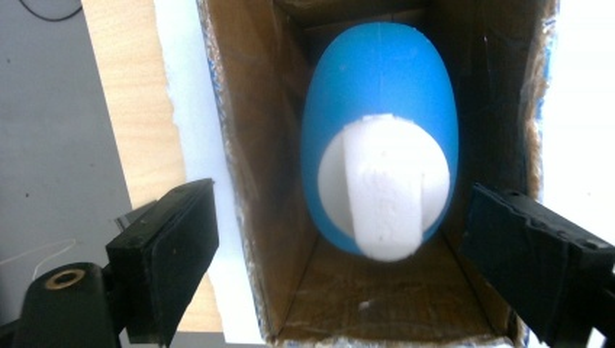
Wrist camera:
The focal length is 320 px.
the white cap @ (383, 170) span across: 3.1 cm.
depth reading for the box @ (335, 299): 15.5 cm.
